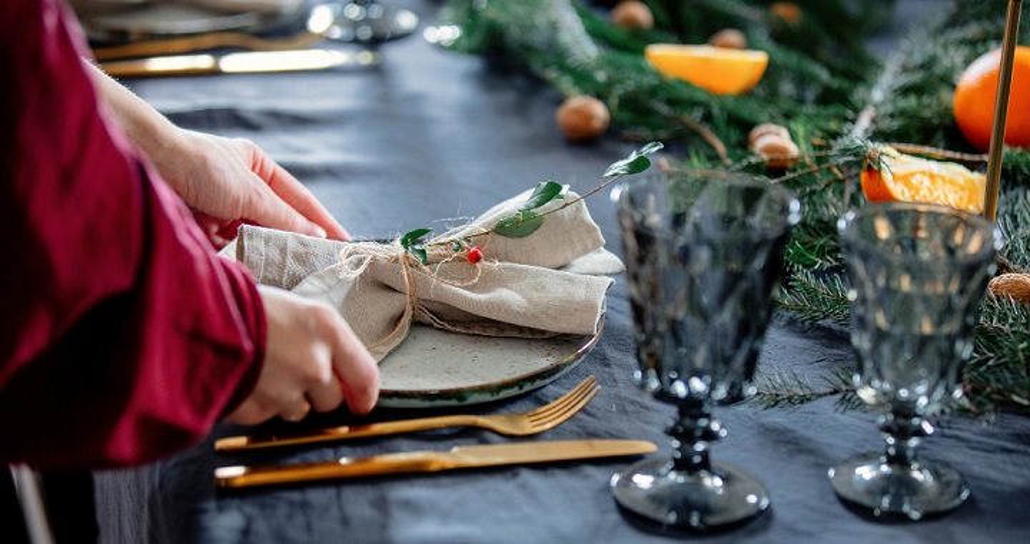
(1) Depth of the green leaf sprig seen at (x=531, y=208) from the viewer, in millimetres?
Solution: 975 millimetres
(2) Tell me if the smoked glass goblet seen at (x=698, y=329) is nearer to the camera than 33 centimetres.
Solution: No
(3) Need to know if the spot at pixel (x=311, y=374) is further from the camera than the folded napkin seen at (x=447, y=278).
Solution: No
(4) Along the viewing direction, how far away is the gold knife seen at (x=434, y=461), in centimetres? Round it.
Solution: 84 centimetres
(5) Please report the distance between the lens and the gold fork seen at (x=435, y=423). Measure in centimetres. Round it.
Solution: 86 centimetres
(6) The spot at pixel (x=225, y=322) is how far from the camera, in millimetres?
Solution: 787 millimetres
